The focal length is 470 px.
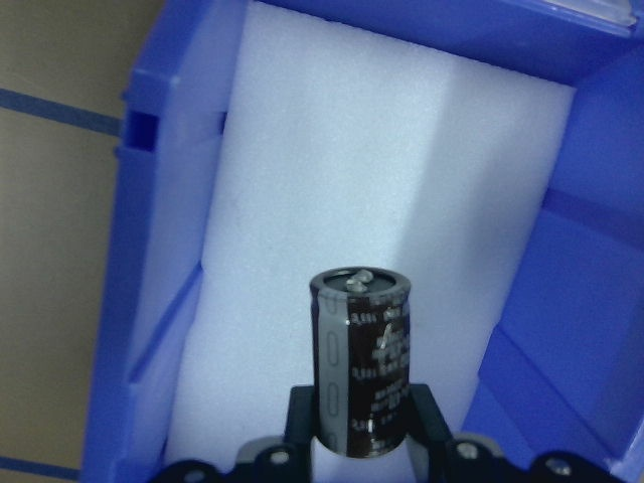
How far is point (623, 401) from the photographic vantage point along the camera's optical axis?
0.668ft

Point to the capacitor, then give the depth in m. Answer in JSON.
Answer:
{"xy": [364, 362], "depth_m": 0.129}

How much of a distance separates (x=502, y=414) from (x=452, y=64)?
0.689 feet

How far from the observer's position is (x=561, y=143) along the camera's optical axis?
0.896 ft

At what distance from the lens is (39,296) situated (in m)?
0.290

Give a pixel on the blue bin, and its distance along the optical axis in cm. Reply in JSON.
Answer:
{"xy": [160, 303], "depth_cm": 19.3}

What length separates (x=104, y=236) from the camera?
28.4 cm

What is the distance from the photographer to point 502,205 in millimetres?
289

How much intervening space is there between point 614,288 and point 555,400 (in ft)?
0.221

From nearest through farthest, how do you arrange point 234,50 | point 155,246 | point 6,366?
point 155,246
point 234,50
point 6,366

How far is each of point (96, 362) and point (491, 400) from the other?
23.9 centimetres

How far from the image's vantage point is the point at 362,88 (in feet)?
0.847

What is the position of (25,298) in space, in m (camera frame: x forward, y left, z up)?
(0.290, 0.190, -0.038)

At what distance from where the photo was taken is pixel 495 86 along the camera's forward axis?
269 millimetres

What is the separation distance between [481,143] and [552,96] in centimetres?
4.8

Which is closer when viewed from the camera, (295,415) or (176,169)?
(295,415)

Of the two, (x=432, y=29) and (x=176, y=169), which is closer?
(x=176, y=169)

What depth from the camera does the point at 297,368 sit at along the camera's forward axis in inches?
11.72

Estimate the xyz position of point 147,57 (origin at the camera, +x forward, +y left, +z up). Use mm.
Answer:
(144, 56, 56)
